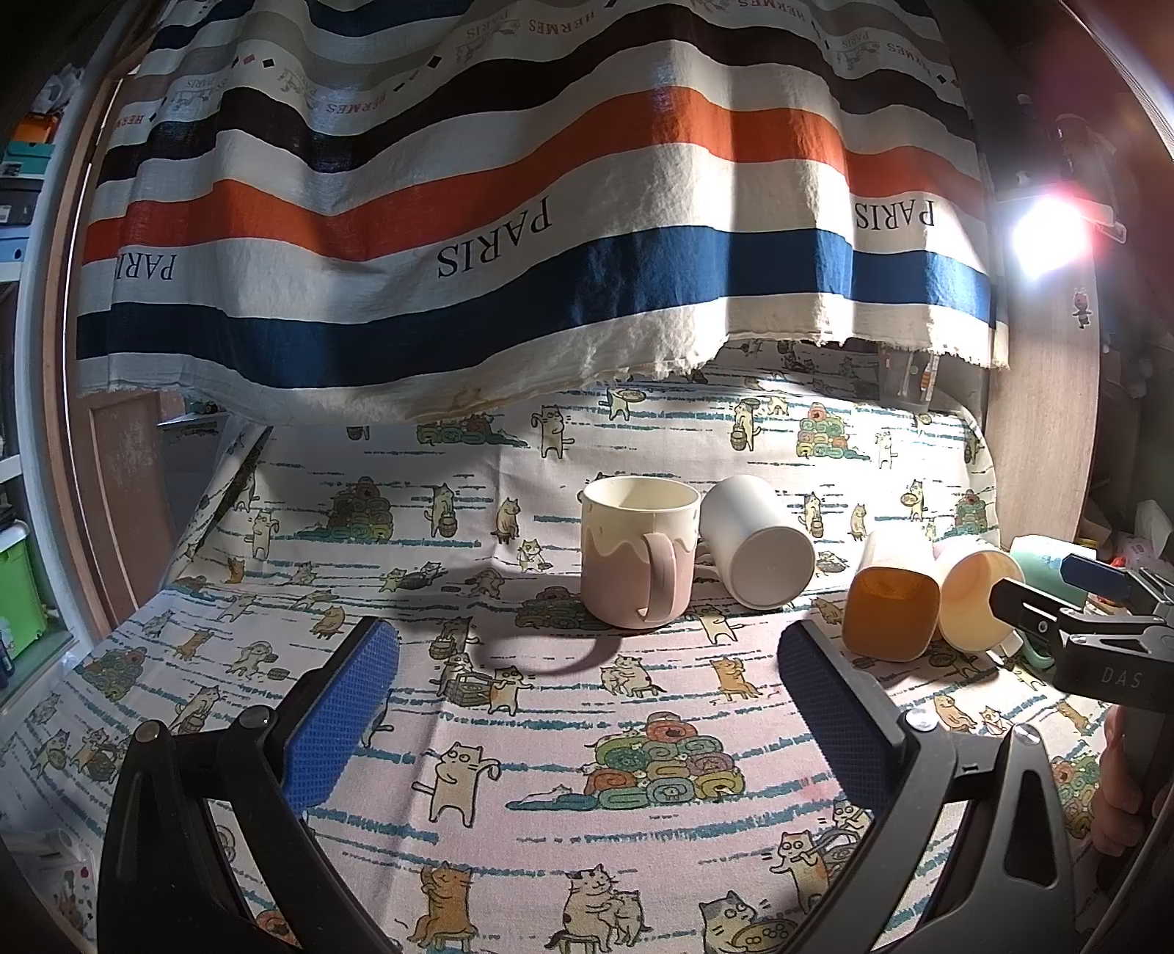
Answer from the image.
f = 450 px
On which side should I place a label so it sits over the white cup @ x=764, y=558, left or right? right
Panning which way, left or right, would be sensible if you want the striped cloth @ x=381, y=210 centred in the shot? left
